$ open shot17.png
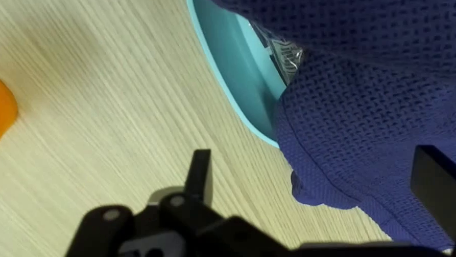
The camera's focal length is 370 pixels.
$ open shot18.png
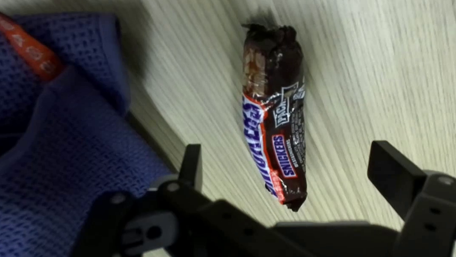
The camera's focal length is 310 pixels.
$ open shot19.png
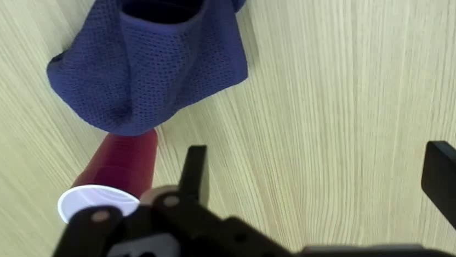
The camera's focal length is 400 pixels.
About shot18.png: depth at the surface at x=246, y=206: 0.258 m
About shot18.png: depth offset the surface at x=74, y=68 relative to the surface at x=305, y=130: -0.055 m
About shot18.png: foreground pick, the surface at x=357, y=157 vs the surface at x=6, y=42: the surface at x=6, y=42
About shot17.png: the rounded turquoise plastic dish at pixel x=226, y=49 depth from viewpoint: 0.246 m
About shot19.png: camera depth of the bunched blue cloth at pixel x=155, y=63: 0.322 m
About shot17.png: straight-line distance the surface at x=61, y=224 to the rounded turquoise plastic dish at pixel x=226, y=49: 0.265 m
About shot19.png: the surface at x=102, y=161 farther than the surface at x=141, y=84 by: 0.074 m
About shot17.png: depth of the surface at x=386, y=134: 0.212 m
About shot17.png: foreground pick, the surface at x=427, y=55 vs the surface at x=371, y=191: the surface at x=427, y=55
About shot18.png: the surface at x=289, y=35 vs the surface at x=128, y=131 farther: the surface at x=128, y=131
